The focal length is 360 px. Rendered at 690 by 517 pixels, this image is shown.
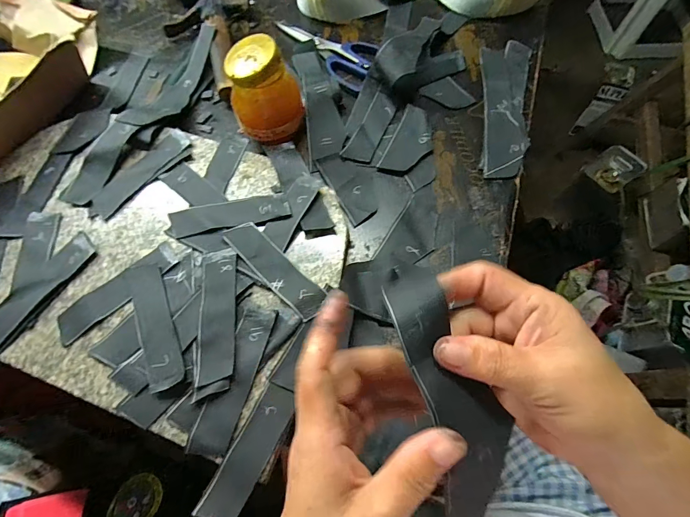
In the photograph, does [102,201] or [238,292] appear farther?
[102,201]

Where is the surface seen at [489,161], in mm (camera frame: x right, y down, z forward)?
(157, -106, 396)

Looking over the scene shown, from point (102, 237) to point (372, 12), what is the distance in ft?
1.469

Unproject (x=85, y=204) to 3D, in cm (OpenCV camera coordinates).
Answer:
(-26.2, -5.4, 36.7)

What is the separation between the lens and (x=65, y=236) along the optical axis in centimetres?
35.4

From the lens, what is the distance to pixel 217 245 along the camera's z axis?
13.24 inches

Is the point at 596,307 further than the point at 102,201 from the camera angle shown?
Yes

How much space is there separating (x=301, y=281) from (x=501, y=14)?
1.494 ft

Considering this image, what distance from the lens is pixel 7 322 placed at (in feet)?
1.043

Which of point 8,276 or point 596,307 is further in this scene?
point 596,307

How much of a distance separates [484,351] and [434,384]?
1.15 inches

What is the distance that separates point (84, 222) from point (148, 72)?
242 millimetres

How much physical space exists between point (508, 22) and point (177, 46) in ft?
1.492

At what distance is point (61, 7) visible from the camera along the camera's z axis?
45.8 cm

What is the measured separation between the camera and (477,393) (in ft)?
0.611

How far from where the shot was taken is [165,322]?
1.014 ft

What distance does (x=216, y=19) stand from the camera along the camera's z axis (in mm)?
479

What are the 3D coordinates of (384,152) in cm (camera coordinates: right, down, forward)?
(4.4, -11.8, 40.6)

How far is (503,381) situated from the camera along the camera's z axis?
175 millimetres

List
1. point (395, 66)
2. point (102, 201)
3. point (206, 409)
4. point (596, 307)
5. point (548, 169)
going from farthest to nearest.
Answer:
1. point (548, 169)
2. point (596, 307)
3. point (395, 66)
4. point (102, 201)
5. point (206, 409)

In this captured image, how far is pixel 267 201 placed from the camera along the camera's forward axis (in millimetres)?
360

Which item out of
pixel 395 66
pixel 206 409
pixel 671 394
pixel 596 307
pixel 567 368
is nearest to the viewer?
pixel 567 368

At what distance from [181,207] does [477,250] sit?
295 millimetres
